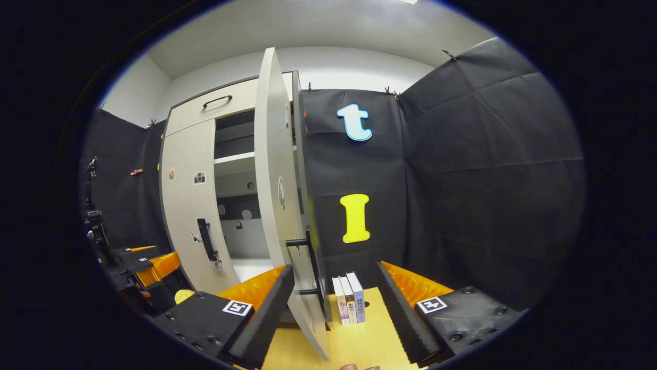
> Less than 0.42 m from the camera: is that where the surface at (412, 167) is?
no
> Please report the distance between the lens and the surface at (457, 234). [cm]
Its depth is about 55.6 cm.
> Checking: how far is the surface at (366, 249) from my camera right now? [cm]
About 87.6 cm from the camera.
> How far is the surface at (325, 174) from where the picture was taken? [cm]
The depth is 86.9 cm.
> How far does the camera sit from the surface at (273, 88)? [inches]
About 8.5 in from the camera.
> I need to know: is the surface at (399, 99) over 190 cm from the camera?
no
